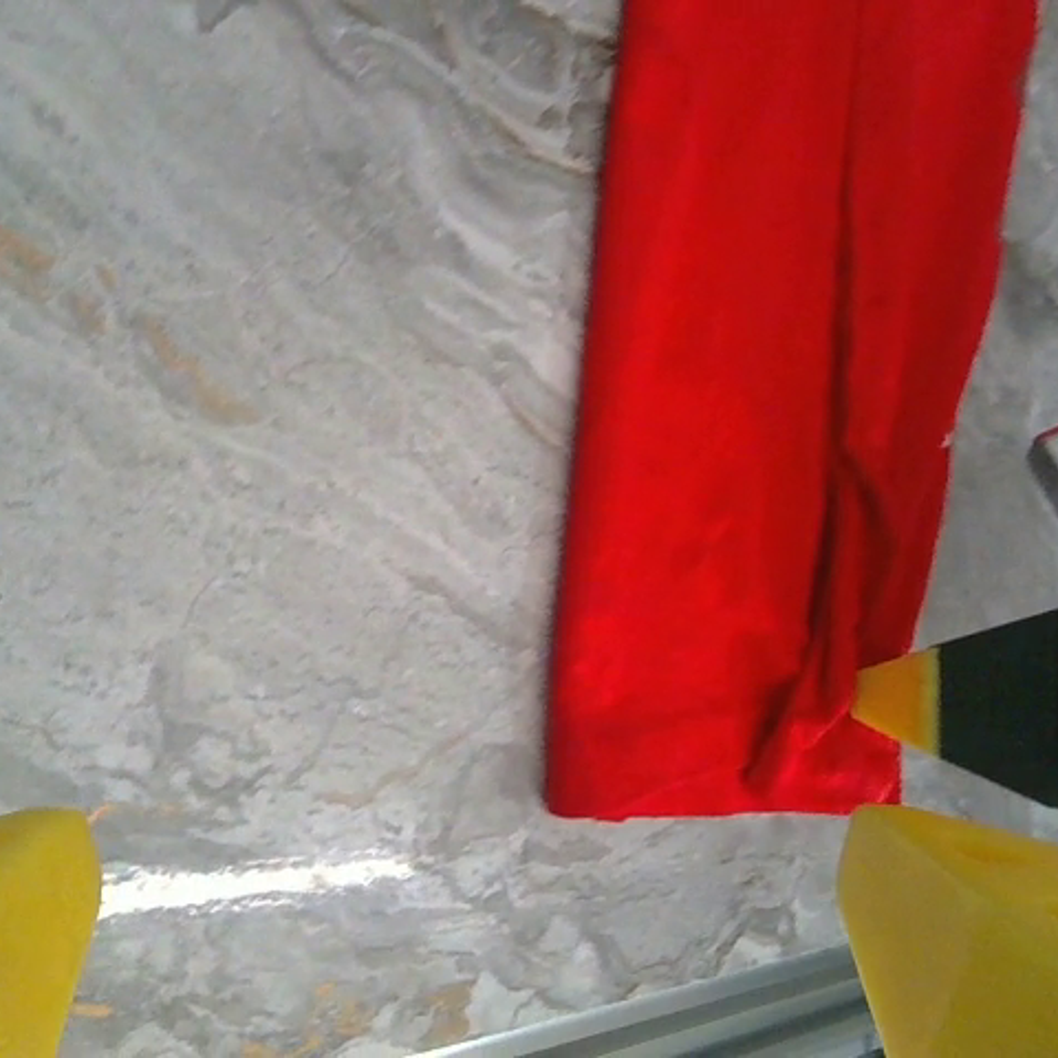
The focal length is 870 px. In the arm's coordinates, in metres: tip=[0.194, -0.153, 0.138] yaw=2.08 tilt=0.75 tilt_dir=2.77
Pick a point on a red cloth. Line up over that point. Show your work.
Red cloth: at (807, 155)
Going straight down, the gripper lands at: (146, 689)
Offset right in the picture ≈ 0.234 m
Offset up in the picture ≈ 0.174 m
Picture right, in the arm's axes = (cos(yaw), sin(yaw)) = (cos(2.08), sin(2.08)) = (-0.487, 0.873)
Picture up, in the arm's axes = (-sin(yaw), cos(yaw)) = (-0.873, -0.487)
Move = offset right × picture right + offset up × picture up = 0.234 × (-0.487, 0.873) + 0.174 × (-0.873, -0.487) = (-0.266, 0.120) m
Target = tip + move = (0.194, -0.153) + (-0.266, 0.120) = (-0.072, -0.033) m
Distance to move = √((-0.266)² + 0.120²) = 0.292 m
Lined up before the move (within 0.02 m)? 0.292 ≥ 0.02, so no
